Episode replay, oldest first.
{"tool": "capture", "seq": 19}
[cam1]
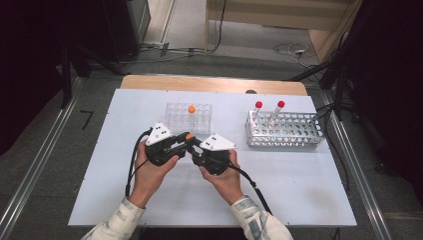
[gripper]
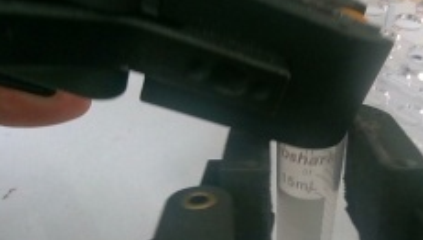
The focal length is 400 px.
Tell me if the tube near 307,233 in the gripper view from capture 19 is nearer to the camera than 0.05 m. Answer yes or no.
no

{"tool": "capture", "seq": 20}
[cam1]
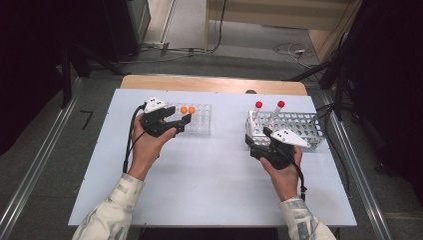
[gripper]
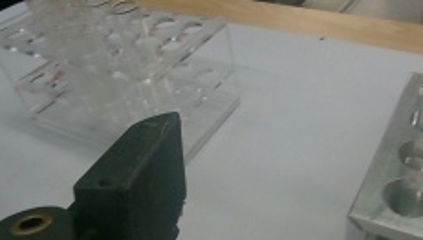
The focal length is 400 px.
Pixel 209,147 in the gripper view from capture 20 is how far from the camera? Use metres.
approximately 0.288 m

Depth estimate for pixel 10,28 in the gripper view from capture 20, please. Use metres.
approximately 0.320 m

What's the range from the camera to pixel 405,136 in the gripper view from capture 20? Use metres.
approximately 0.159 m

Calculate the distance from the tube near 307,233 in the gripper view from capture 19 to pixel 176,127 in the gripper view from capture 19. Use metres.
approximately 0.182 m

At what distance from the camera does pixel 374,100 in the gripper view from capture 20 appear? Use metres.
approximately 0.297 m

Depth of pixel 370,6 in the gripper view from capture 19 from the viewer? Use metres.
approximately 0.225 m

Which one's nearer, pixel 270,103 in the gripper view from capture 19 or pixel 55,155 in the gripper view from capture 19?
pixel 270,103 in the gripper view from capture 19

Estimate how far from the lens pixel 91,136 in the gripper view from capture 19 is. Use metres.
approximately 0.277 m

